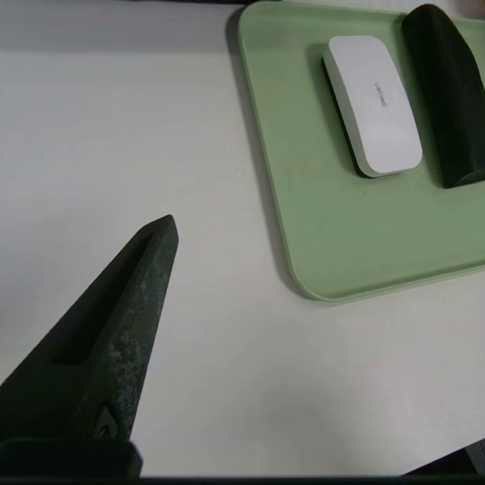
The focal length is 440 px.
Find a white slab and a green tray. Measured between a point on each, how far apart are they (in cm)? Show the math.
White slab: pixel (374, 104), depth ≈ 36.6 cm
Green tray: pixel (411, 236), depth ≈ 38.9 cm
Offset in the image plane ≈ 11.6 cm
Depth offset = 38.9 - 36.6 = 2.3 cm
Distance = sqrt(offset in the image plane^2 + depth offset^2) = sqrt(11.6^2 + 2.3^2) = 11.8 cm
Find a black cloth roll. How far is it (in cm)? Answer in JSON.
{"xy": [451, 95], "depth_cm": 40.1}
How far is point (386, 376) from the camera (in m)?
0.350
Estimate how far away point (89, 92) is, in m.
0.314
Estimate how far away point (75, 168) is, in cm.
29.8
